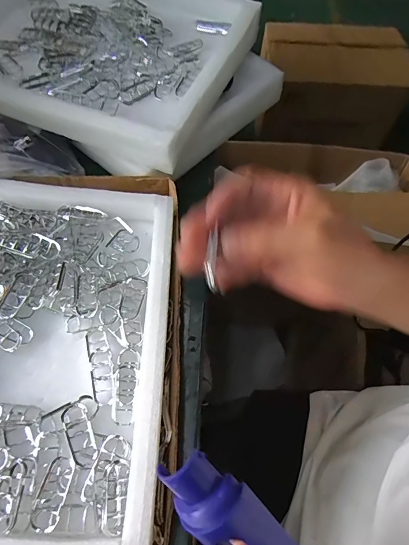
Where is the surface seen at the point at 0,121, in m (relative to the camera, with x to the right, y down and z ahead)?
(-0.274, -0.198, 0.499)

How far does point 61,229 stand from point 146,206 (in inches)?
3.72

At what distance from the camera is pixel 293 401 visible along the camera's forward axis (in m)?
0.48

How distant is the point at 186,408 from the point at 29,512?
0.16 metres

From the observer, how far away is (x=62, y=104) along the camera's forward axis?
437 millimetres

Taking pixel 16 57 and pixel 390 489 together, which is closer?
pixel 390 489

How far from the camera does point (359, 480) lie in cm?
32.9

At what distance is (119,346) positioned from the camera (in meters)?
0.33

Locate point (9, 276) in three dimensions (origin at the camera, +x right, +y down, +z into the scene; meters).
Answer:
(-0.192, 0.006, 0.346)

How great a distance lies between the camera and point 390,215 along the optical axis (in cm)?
105.3

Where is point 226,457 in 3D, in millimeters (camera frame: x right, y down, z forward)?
(29, 245, 440)

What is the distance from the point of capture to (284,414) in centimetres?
47.0

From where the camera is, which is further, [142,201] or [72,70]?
[72,70]

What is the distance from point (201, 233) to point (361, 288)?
0.14 metres

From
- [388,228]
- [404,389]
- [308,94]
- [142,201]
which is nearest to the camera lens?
[142,201]

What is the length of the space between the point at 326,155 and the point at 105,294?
95.3cm

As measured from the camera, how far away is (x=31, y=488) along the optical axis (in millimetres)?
248

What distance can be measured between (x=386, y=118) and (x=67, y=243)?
1573mm

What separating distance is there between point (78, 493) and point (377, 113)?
1.68 m

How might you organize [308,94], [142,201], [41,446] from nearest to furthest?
[41,446] < [142,201] < [308,94]

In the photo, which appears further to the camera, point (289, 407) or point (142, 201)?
point (289, 407)

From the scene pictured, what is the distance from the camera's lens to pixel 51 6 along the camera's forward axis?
21.87 inches

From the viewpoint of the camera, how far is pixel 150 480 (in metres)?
0.25
